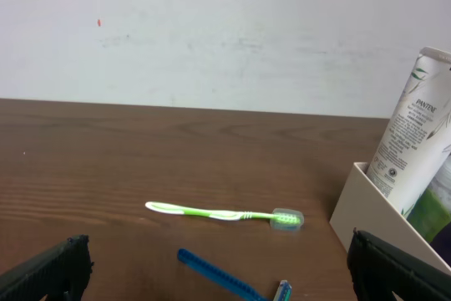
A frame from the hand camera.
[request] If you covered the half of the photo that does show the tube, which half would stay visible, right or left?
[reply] left
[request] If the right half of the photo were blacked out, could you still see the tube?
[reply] no
